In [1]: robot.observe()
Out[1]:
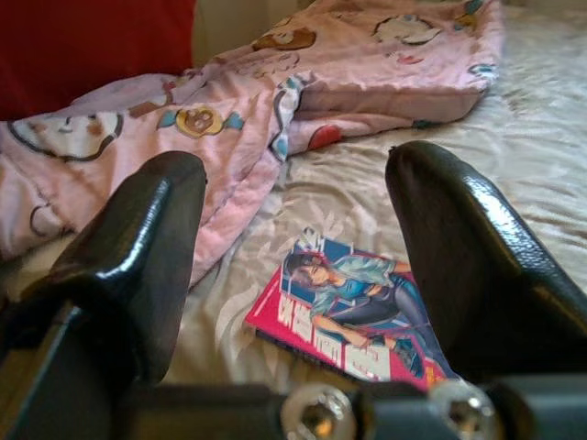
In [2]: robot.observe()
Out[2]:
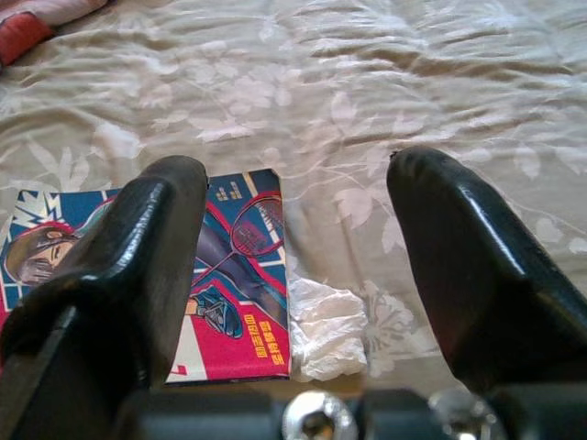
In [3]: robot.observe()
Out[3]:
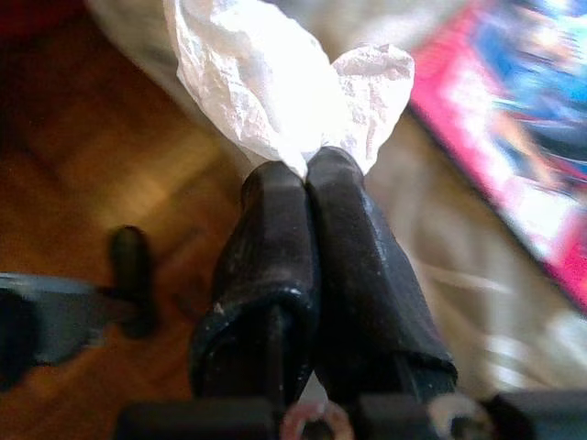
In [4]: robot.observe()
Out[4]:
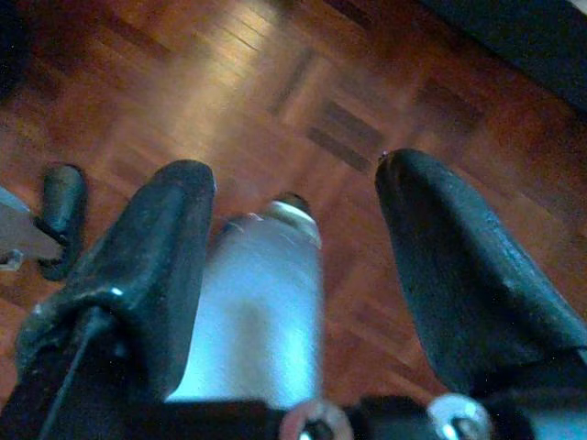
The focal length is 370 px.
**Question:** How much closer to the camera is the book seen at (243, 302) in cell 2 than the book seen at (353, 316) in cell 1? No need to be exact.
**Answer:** 130 mm.

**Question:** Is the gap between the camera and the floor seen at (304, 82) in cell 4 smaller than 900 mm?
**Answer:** Yes.

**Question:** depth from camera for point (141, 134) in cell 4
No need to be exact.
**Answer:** 619 mm.

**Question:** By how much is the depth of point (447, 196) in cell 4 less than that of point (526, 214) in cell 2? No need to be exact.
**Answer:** 196 mm.

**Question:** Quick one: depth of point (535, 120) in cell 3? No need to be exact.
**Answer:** 203 mm.

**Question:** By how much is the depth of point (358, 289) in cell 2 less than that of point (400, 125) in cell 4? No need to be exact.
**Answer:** 379 mm.

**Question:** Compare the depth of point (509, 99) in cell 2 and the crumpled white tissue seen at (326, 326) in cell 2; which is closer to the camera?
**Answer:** The crumpled white tissue seen at (326, 326) in cell 2.

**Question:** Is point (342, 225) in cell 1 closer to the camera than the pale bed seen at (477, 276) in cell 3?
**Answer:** No.

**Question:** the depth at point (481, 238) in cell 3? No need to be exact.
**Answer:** 216 mm.

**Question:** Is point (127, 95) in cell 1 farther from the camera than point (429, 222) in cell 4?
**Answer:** Yes.

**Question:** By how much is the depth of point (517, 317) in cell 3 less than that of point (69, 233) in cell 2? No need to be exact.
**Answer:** 39 mm.

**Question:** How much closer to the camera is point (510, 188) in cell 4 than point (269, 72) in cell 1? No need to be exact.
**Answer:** 161 mm.

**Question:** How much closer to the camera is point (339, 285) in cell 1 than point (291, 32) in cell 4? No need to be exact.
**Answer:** 204 mm.

